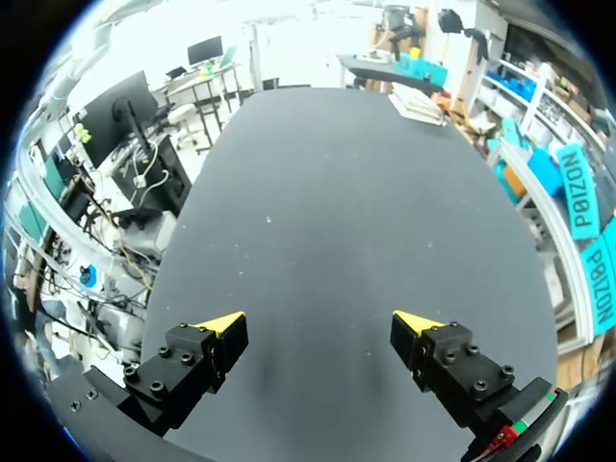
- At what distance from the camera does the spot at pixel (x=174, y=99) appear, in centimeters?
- About 214.3 centimeters
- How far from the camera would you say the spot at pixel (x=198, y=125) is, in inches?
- About 79.0 inches
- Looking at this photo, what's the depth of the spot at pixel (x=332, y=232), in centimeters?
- About 25.9 centimeters
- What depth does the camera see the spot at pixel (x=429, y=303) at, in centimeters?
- About 20.9 centimeters
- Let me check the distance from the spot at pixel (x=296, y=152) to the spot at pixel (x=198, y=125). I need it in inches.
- About 102.4 inches
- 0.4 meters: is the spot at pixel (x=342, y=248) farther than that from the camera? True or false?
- False
